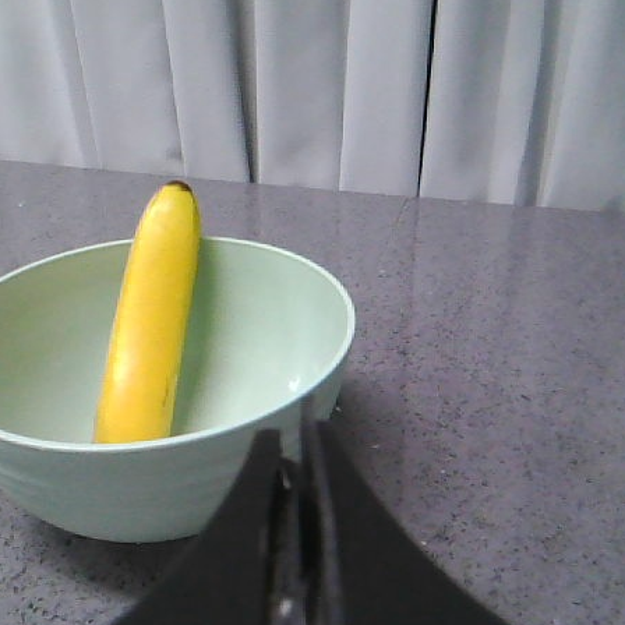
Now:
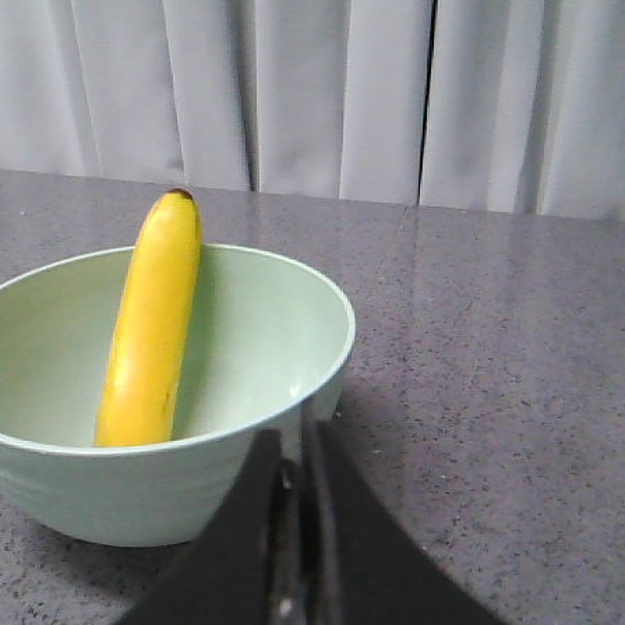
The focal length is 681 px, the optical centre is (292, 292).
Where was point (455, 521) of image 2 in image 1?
[455, 516]
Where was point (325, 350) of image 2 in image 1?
[325, 345]
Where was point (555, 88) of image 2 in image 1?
[557, 80]
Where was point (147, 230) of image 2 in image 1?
[145, 223]
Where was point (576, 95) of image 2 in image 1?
[578, 87]
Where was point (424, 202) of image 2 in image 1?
[424, 194]
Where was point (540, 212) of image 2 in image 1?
[541, 204]
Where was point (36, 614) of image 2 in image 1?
[36, 609]
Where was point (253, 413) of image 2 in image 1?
[252, 409]
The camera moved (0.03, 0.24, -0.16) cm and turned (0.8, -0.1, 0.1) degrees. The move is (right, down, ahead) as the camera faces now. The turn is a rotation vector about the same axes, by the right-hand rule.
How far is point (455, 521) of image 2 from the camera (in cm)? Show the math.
Match in image 1: (455, 516)
Lens distortion: small
Without the rotation = (455, 516) rotated by (-0.8, 0.1, -0.1) degrees = (457, 526)
Parallax in y = 526 - 521 = 5 px, too small to triangulate
Depth ~ 34.2 cm
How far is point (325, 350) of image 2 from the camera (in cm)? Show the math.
Match in image 1: (325, 345)
Lens distortion: small
Without the rotation = (325, 345) rotated by (-0.8, 0.1, -0.1) degrees = (326, 355)
Parallax in y = 355 - 350 = 5 px, too small to triangulate
Depth ~ 35.8 cm
